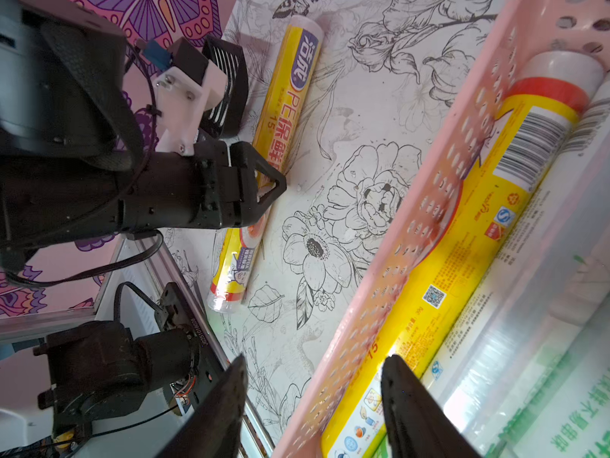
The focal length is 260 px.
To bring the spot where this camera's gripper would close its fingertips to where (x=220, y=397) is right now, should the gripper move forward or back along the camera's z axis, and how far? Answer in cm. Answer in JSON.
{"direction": "back", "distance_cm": 2.0}

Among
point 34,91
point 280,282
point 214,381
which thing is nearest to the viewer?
point 34,91

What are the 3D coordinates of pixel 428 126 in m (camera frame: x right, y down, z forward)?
(0.104, -0.080, 0.209)

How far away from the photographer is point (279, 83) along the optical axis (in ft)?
0.861

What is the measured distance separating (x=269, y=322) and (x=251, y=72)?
30.4 centimetres

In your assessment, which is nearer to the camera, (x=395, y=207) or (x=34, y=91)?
(x=34, y=91)

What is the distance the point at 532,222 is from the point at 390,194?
0.105m

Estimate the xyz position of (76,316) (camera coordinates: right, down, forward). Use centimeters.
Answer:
(-50.7, 18.0, 59.6)

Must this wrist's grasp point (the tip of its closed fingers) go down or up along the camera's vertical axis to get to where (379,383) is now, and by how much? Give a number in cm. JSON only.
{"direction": "down", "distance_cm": 5.0}

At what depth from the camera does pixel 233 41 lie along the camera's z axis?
38.2 centimetres

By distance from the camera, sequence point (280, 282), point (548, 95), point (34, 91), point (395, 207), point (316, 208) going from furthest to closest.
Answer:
point (280, 282) → point (316, 208) → point (395, 207) → point (548, 95) → point (34, 91)

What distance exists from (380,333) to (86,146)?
0.200 metres

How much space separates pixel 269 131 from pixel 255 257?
13.0cm

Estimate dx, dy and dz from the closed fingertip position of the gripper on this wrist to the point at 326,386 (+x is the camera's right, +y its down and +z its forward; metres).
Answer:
(0.010, 0.047, 0.074)

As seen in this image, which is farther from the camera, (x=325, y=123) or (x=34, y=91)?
(x=325, y=123)

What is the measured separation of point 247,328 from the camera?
1.034 feet

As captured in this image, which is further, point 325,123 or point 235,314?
point 235,314

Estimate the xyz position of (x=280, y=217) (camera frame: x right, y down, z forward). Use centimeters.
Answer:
(-2.8, -1.2, 29.8)

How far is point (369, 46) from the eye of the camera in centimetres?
24.7

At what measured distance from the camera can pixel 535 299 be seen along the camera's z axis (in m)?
0.126

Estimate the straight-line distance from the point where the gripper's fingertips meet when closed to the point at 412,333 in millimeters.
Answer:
97

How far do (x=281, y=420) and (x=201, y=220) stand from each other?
0.711 ft

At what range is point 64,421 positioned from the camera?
23.6 cm

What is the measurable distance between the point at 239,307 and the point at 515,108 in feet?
1.033

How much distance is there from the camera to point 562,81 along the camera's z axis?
0.434ft

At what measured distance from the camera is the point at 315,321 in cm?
26.0

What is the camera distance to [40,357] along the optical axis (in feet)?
0.780
